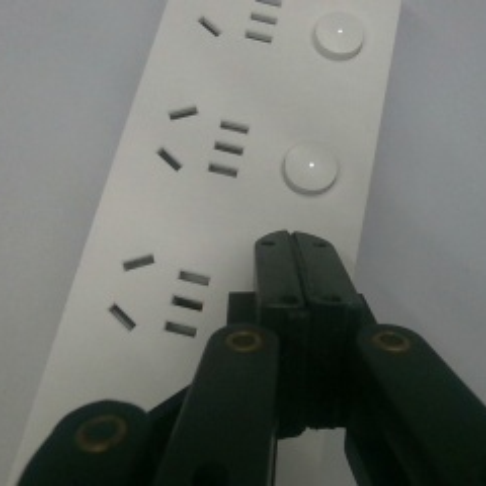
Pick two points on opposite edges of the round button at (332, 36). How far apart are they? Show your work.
True size ≈ 1.5 cm
Edges: (314, 36), (363, 36)
Size in the image = 363 - 314 = 49 px
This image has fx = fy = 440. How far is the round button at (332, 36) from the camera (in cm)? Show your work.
Depth = focal length · true size / size in the image = 440 · 1.5 / 49 = 13.5 cm
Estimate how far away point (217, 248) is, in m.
0.11
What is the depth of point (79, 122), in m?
0.15
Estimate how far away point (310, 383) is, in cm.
7.6
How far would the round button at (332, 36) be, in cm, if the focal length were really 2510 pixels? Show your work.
Depth = focal length · true size / size in the image = 2510 · 1.5 / 49 = 76.8 cm
